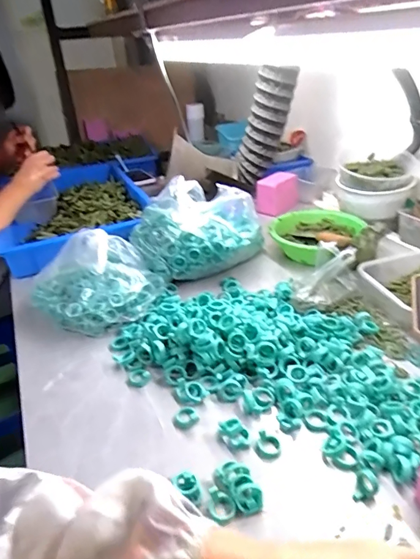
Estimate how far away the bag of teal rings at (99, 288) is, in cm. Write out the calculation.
Endpoints: (134, 246), (62, 327)
Physical span ≈ 19.2 cm
Span in pixels = √((134 - 62)² + (327 - 246)²) = 108 px
Focal length ≈ 410 px
Depth = focal length · physical span / span in pixels = 410 · 19.2 / 108 = 72.9 cm
